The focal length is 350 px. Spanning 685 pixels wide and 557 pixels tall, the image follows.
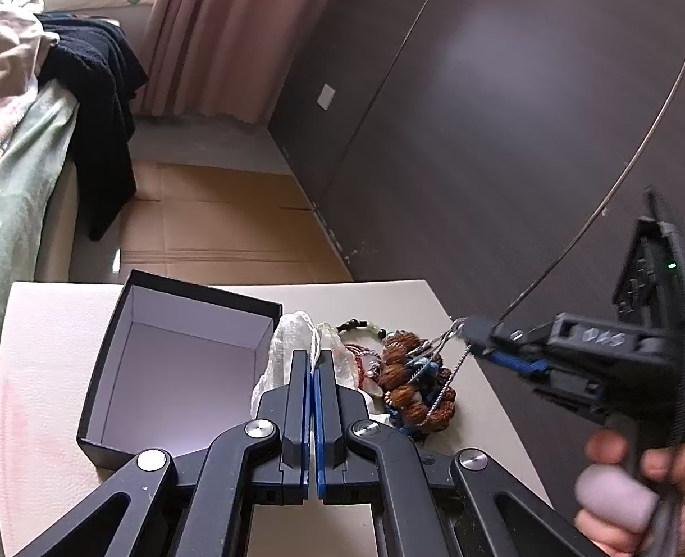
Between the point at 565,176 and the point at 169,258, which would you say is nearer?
the point at 565,176

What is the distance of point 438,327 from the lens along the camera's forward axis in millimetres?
383

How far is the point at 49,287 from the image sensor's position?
198mm

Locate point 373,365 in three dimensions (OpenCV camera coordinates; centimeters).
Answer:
(2.9, 7.8, 30.4)

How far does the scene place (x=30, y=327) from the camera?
17.1cm

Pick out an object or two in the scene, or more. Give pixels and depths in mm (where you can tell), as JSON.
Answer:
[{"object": "dark wardrobe wall", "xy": [503, 105], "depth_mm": 659}, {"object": "chain", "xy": [439, 398]}, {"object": "white table", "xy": [43, 386], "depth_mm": 154}, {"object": "crumpled clear plastic bag", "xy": [301, 342]}, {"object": "open black box", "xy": [189, 358], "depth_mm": 229}]

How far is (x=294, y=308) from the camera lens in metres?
0.312

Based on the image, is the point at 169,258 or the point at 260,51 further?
the point at 260,51

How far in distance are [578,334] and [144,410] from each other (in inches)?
10.13

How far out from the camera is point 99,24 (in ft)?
2.025

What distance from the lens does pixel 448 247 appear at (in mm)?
819

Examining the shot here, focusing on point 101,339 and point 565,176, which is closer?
point 101,339

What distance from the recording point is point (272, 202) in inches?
48.08

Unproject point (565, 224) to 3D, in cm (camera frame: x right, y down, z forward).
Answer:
(44.4, -10.2, 57.7)

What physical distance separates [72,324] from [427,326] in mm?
343

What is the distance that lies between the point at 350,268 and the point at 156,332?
0.926 m

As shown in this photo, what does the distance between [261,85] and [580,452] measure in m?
1.727

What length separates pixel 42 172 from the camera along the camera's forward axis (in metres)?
0.304
